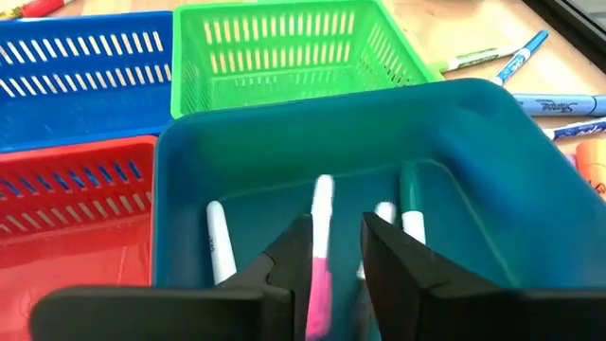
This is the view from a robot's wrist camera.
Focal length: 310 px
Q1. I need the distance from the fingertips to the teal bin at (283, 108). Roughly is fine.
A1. 3 in

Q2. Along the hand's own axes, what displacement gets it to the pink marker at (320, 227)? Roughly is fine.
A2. Left: 0 in, down: 1 in, forward: 2 in

